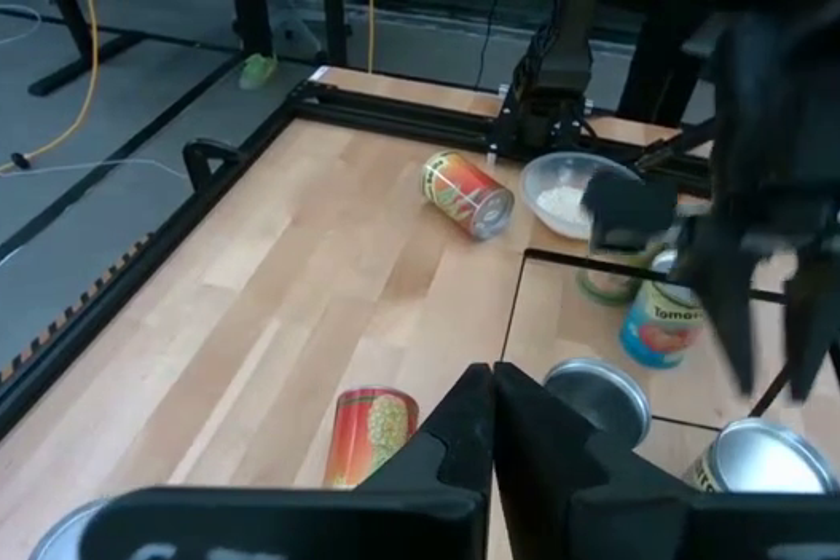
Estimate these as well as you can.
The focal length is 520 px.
What is the lateral distance, with direction, from the gripper tips to the silver lid at (765, 461) in metres? Roughly is fine. Tell me briefly. Probably 0.18m right.
How far does the hand need to go straight ahead to be even with the silver lid at (765, 461) in metres? Roughly is fine. Tell me briefly. Around 0.15m forward.
Find the gripper-frame vertical offset from the pointing axis to the silver lid at (765, 461). Answer in metres. Roughly is fine. Answer in a sentence. Go 0.14m down.
